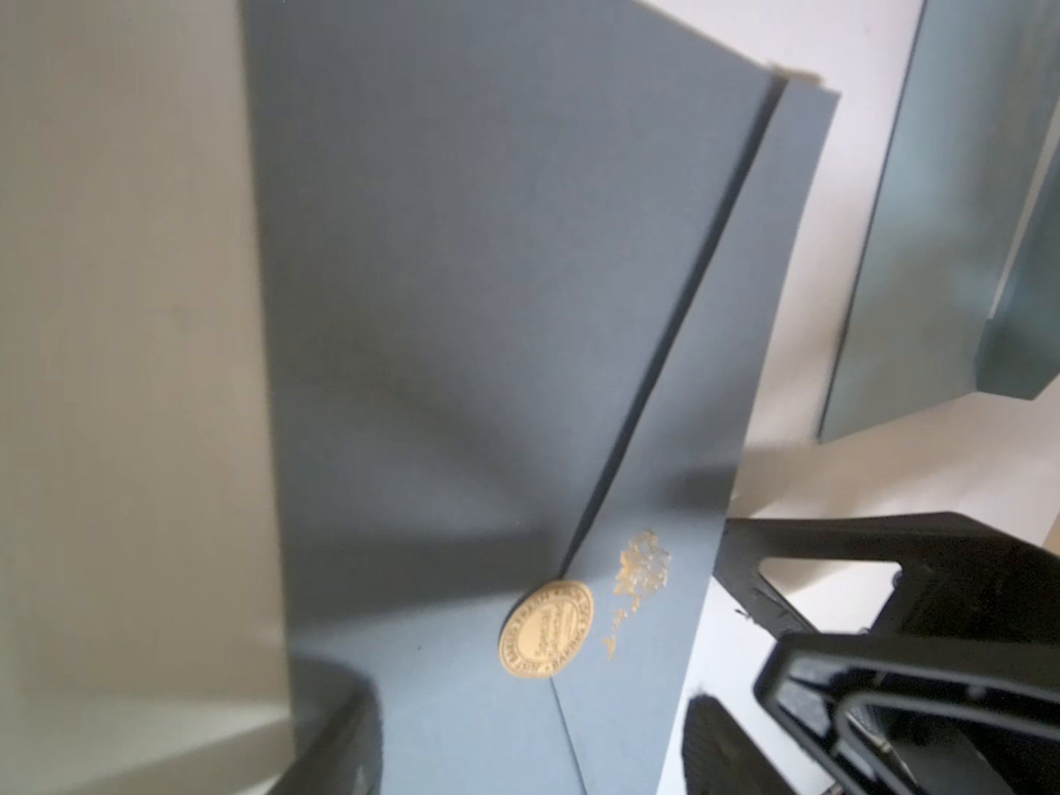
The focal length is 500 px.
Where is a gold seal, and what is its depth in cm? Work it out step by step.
Pixel: (547, 626)
Endpoints: (507, 670), (589, 588)
Apparent size = √((589 − 507)² + (670 − 588)²) = 116 px
Actual size ≈ 2.6 cm
Distance = focal length × actual size / apparent size = 500 × 2.6 / 116 = 11.2 cm
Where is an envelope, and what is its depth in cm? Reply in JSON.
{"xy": [532, 176], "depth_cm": 7.7}
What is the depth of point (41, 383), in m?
0.057
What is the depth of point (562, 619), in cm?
12.0
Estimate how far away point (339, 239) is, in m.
0.067
